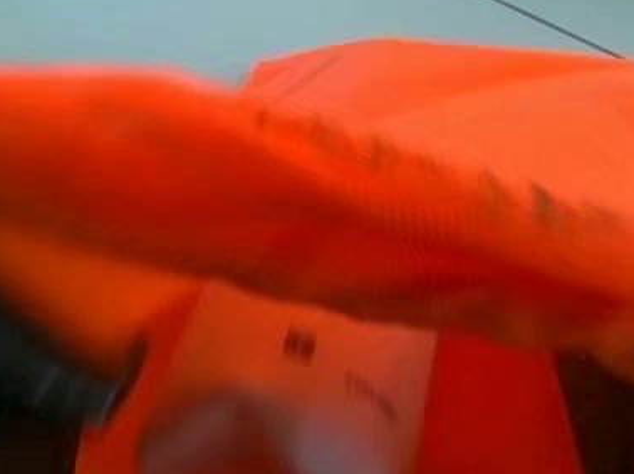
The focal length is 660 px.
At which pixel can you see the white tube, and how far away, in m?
(289, 446), 0.090 m

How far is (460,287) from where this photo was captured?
0.192 feet

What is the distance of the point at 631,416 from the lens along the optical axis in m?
0.07

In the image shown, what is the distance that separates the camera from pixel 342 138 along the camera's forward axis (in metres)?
0.06

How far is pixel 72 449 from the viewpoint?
7.7 cm

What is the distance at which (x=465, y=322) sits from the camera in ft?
0.20

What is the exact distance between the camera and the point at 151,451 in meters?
0.09
